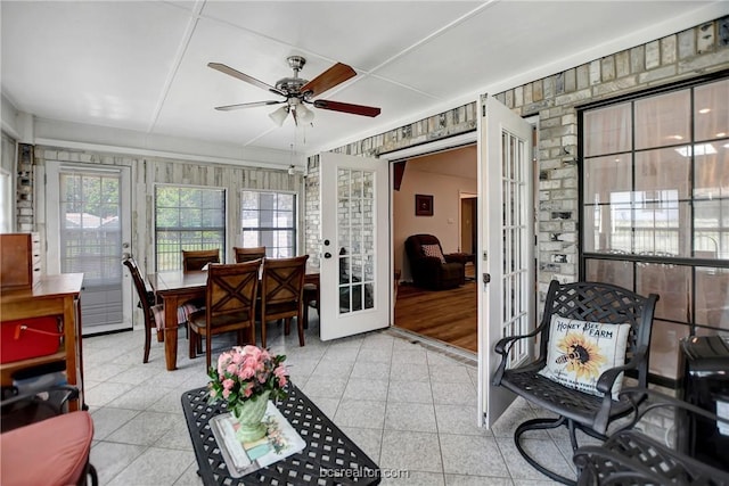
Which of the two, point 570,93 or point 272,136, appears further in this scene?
point 272,136

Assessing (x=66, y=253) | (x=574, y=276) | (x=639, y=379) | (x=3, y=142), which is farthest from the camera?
(x=66, y=253)

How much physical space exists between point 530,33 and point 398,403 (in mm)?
2608

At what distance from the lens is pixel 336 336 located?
3629 mm

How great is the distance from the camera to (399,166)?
6027 mm

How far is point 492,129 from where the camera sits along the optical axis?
2.00 meters

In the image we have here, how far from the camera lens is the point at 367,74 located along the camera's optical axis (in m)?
2.65

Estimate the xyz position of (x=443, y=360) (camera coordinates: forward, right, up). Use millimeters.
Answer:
(3139, 746, -1105)

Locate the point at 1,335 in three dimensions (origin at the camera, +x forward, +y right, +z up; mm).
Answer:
(1177, -1281, -326)

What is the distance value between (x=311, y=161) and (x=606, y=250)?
14.0 ft

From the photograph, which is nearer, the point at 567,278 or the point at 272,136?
the point at 567,278

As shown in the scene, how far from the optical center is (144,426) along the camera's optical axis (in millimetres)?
2102

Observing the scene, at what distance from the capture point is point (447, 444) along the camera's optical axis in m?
1.93

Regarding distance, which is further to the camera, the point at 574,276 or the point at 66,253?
the point at 66,253

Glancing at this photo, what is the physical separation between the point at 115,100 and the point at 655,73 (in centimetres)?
428

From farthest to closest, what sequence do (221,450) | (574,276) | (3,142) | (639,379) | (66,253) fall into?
(66,253), (3,142), (574,276), (639,379), (221,450)

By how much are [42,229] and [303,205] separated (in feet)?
10.5

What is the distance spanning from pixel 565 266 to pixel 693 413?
1211mm

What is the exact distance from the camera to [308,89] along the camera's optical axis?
2301mm

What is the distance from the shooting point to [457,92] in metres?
3.03

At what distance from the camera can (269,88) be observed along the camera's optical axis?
225 cm

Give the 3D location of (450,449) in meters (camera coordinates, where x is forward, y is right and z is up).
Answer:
(1.89, 0.49, -1.17)

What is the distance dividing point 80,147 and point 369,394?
419 cm
